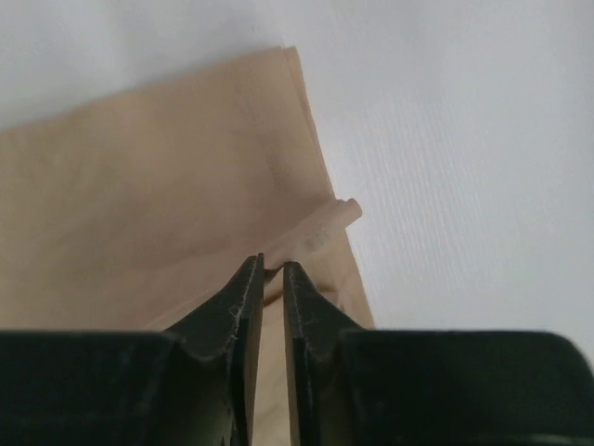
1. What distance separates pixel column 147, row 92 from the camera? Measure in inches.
About 7.6 inches from the camera.
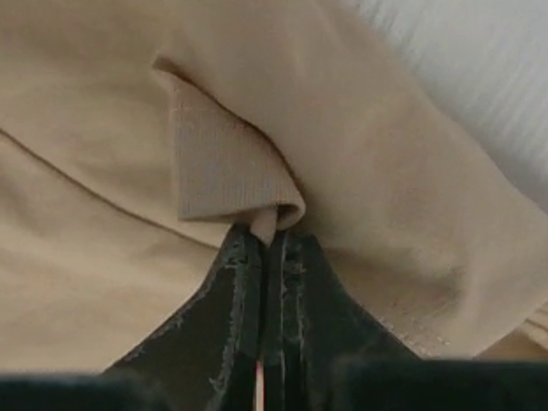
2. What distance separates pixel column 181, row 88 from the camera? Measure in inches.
About 6.0 inches from the camera.
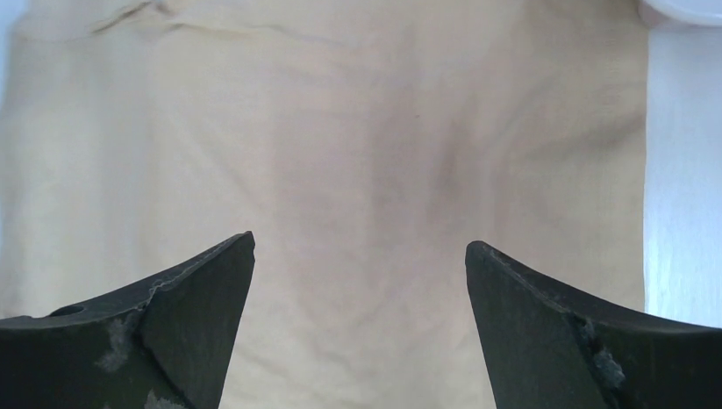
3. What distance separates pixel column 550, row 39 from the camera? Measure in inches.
About 9.7 inches from the camera.
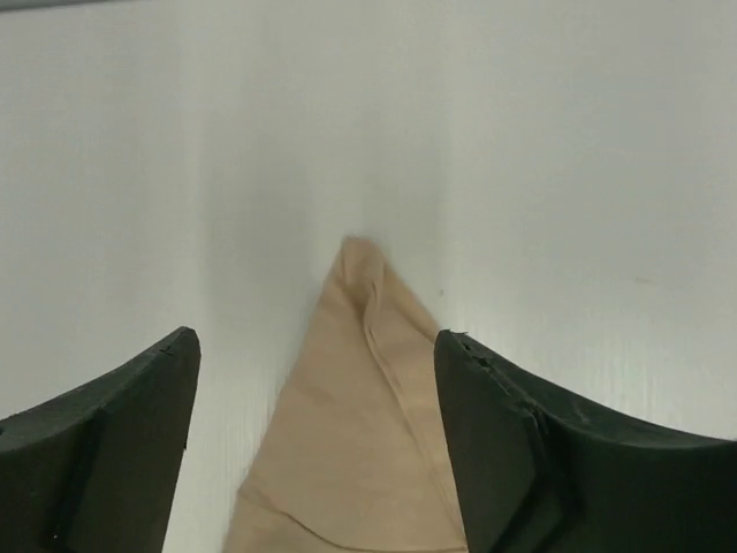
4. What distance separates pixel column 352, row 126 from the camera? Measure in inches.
About 11.5 inches from the camera.
